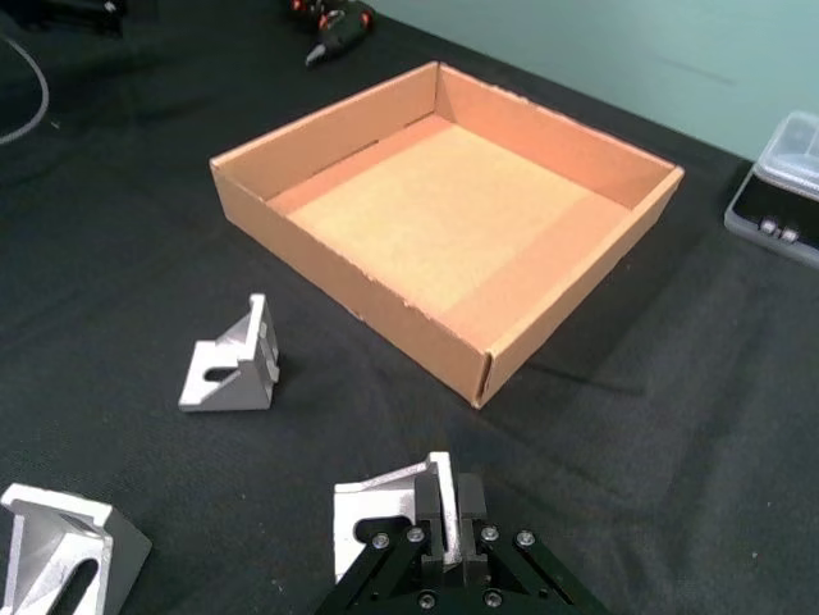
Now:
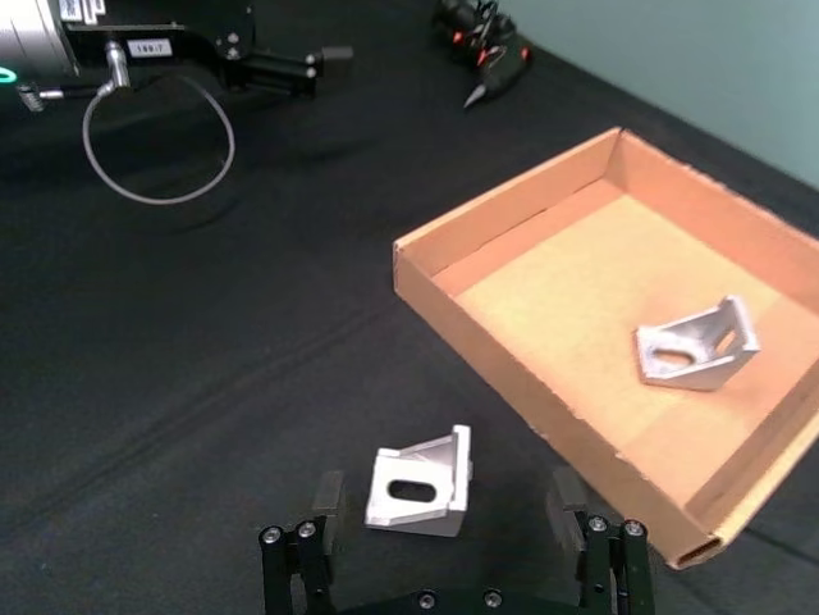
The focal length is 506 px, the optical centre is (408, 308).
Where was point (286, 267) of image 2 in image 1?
[116, 208]
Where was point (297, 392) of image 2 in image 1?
[120, 310]
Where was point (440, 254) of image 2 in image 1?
[266, 178]
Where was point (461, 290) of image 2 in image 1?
[291, 209]
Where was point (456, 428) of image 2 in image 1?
[252, 298]
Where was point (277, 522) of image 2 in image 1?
[90, 420]
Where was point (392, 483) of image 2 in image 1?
[209, 371]
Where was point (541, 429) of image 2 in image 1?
[358, 311]
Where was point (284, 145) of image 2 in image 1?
[123, 108]
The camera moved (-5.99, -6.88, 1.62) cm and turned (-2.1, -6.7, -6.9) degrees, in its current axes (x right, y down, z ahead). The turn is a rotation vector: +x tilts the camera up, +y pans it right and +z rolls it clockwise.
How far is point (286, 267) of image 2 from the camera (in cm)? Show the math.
In image 1: (116, 208)
Lens distortion: small
Without the rotation = (116, 208) rotated by (2.1, 6.7, 6.9) degrees = (202, 165)
Shift in y = 165 - 267 = -102 px
Pixels from centre = 165 - 308 = -143 px
Depth = (focal length * move down - pixels from centre * move ahead) / shift = (506 * (-6.88) - (-143) * 1.62) / (-102) = (-3481.28 - (-231.66)) / (-102) = -3249.62 / (-102) = 31.9 cm
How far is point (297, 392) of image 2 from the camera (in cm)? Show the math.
In image 1: (120, 310)
Lens distortion: small
Without the rotation = (120, 310) rotated by (2.1, 6.7, 6.9) degrees = (196, 263)
Shift in y = 263 - 392 = -129 px
Pixels from centre = 263 - 308 = -45 px
Depth = (focal length * move down - pixels from centre * move ahead) / shift = (506 * (-6.88) - (-45) * 1.62) / (-129) = (-3481.28 - (-72.9)) / (-129) = -3408.38 / (-129) = 26.4 cm
